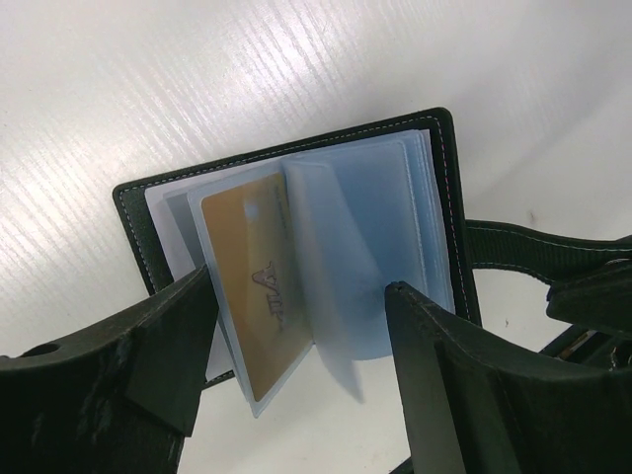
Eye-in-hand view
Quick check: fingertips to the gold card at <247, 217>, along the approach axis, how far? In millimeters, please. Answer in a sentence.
That'd be 20mm.

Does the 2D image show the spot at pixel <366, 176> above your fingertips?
Yes.

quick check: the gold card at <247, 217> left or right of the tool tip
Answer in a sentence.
I'm going with left.

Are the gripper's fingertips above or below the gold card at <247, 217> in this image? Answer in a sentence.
In the image, the gripper's fingertips are below the gold card at <247, 217>.

